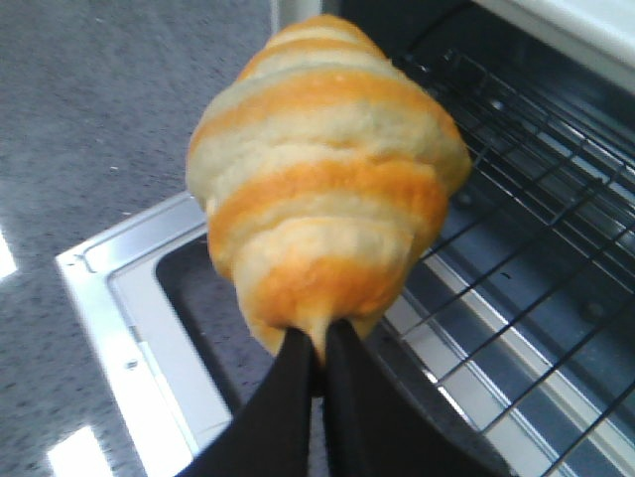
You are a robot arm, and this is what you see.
Operator: distance camera the bread near (327, 189)
Roughly is fine. Write numbers in words.
Robot: one hundred eleven millimetres
Operator: distance camera the open oven door near (129, 328)
Roughly is fine. Write numbers in words.
Robot: two hundred fifty-four millimetres
Operator: distance camera point (410, 123)
Roughly is fine. Write numbers in words.
Robot: one hundred nineteen millimetres
Operator: distance camera point (195, 194)
Roughly is fine. Write numbers in words.
Robot: one hundred twenty-six millimetres
Operator: distance camera point (123, 315)
Roughly is fine. Write numbers in words.
Robot: two hundred fifty-eight millimetres
Operator: distance camera point (347, 99)
Roughly is fine. Write numbers in words.
Robot: one hundred fifteen millimetres
Operator: Is point (522, 358) more distant from the camera than 490 millimetres?
Robot: no
Operator: What is the direct line distance between the bread near (327, 189) and the open oven door near (129, 328)? Roughly is fine. Write numbers in words.
Robot: one hundred eighty-six millimetres
